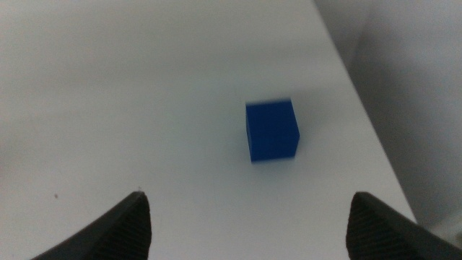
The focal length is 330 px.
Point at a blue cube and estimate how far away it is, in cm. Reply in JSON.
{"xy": [273, 133], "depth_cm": 31.4}
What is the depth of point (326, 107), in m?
0.398
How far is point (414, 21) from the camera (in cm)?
51.8
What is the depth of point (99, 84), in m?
0.447
